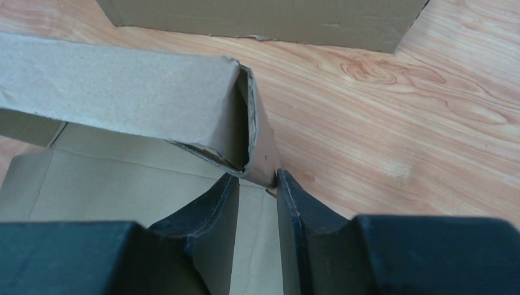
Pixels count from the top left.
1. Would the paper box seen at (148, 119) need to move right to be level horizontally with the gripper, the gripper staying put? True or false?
True.
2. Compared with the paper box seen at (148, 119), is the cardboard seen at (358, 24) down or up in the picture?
Up.
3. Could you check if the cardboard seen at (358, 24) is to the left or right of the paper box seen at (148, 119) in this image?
Right.
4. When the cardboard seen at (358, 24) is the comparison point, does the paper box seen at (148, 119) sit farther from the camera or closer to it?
Closer.
